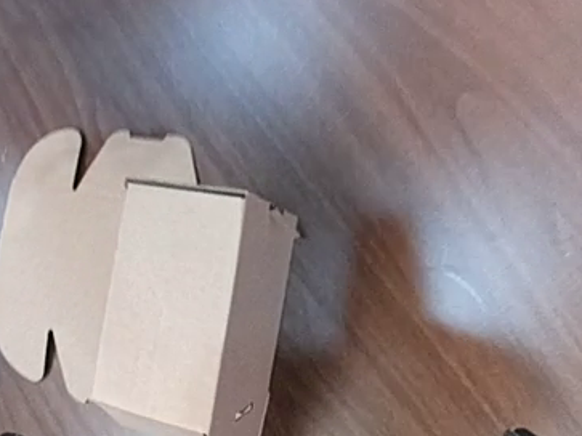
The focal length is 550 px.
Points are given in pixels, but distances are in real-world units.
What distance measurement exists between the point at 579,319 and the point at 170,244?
23.2 centimetres

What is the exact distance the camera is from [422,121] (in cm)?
33.2

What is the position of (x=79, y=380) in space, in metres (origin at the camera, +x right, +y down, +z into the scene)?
(-0.152, 0.120, 0.363)

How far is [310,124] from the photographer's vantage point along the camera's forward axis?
0.353 meters

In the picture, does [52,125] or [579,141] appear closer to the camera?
[579,141]

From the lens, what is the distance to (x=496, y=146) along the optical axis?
0.317 meters

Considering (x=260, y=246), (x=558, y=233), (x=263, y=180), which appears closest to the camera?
(x=260, y=246)

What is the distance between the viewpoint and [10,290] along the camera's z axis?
0.388m

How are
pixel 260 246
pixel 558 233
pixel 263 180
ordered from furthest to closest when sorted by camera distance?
pixel 263 180 → pixel 558 233 → pixel 260 246

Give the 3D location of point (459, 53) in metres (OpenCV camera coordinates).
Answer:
(0.111, -0.105, 0.333)

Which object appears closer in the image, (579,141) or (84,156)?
(579,141)

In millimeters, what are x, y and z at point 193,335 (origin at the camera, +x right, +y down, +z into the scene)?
(-42, 51, 229)

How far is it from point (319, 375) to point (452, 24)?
24.1cm

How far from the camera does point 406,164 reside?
1.086ft

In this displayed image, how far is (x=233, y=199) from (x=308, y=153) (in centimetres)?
13.0

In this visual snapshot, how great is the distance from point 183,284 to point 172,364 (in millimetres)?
36

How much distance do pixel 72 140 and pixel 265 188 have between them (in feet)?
0.538

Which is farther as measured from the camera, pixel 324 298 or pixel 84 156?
pixel 84 156

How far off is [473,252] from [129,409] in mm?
208

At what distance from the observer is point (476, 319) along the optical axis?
0.993ft

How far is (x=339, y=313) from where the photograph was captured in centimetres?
32.7

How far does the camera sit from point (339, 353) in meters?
0.322

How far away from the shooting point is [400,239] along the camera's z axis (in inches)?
12.77
